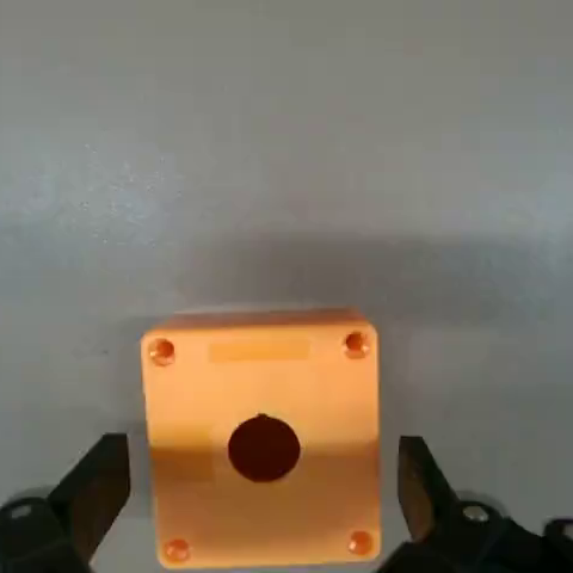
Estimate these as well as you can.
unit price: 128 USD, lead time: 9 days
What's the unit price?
128 USD
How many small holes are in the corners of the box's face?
There are four, one in each corner.
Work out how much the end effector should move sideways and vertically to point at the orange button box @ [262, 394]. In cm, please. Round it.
Move 0 centimeters to the left and 2 centimeters up to align with the orange button box @ [262, 394].
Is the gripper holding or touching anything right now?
No, the jaws are open and not touching anything.
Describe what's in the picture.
A square orange box with a round central hole sits on a plain grey surface between two open black gripper fingers.
